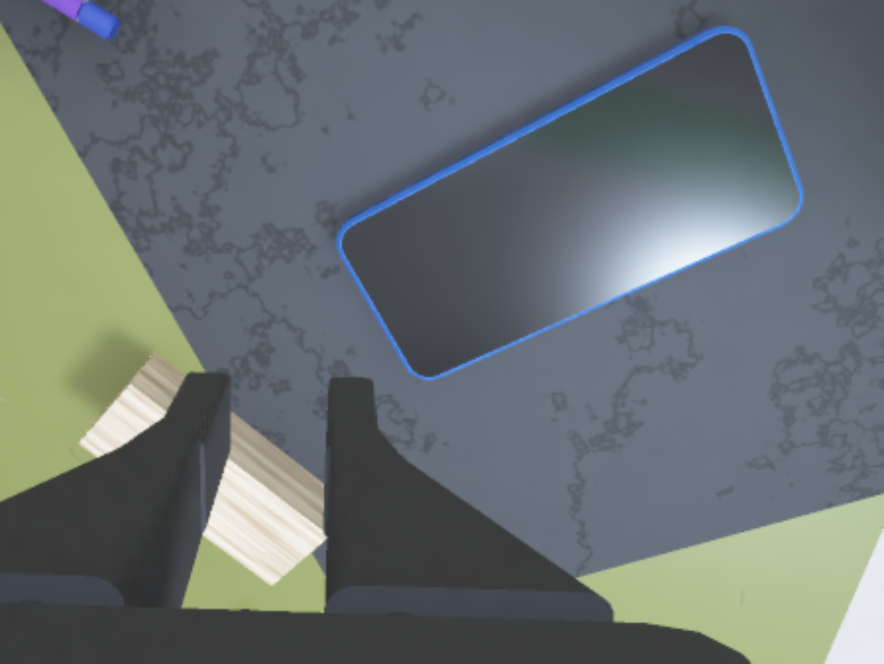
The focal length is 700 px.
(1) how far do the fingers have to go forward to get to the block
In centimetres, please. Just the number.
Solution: 12
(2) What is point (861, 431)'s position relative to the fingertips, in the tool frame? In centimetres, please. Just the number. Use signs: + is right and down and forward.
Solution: [+21, +6, +12]
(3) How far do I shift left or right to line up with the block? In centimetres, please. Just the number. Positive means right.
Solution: -2
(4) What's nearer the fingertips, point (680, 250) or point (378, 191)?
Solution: point (378, 191)
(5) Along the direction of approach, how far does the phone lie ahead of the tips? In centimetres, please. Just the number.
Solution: 11
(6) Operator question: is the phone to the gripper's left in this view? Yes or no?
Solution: No
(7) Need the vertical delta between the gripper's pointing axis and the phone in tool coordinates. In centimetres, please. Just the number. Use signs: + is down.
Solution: -2
